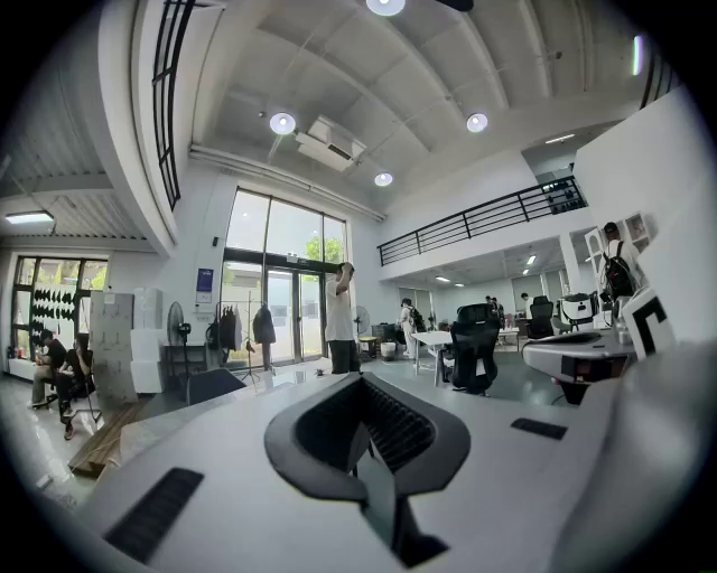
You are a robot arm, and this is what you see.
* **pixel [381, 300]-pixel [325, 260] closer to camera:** pixel [325, 260]
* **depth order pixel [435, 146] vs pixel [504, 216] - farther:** pixel [435, 146]
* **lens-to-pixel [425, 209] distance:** 4.7 metres
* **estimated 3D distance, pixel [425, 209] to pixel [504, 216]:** 2.3 metres
